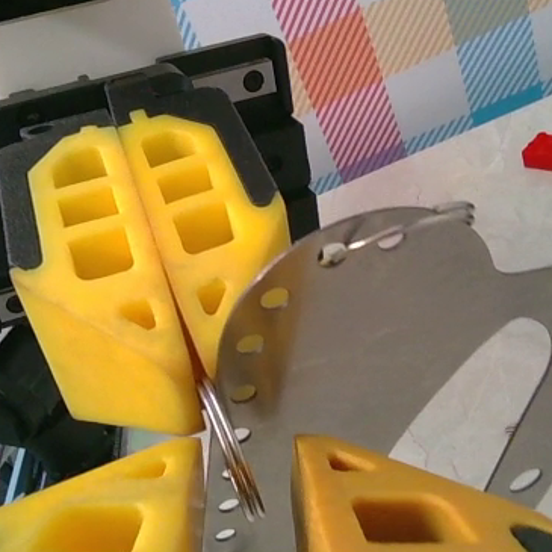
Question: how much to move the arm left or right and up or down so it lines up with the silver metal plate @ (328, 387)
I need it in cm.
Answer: 1.5cm right and 0.2cm up to line up with the silver metal plate @ (328, 387).

